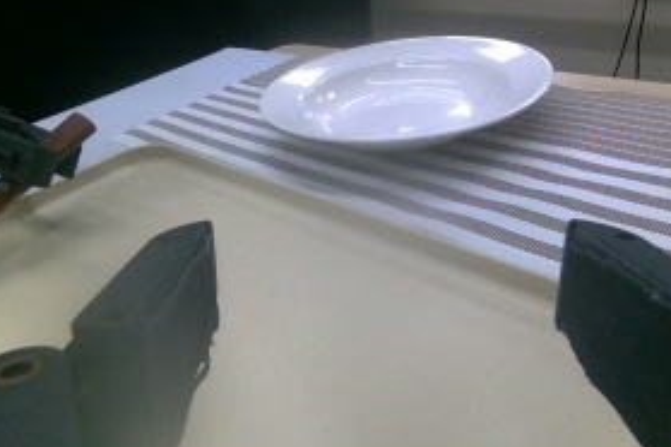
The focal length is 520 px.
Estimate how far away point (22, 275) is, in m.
0.292
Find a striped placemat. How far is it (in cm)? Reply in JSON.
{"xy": [655, 167], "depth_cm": 30.5}
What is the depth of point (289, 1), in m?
1.152
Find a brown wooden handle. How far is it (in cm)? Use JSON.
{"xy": [73, 130], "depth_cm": 31.3}
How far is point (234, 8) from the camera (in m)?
1.027
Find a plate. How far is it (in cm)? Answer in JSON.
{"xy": [400, 94], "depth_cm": 43.6}
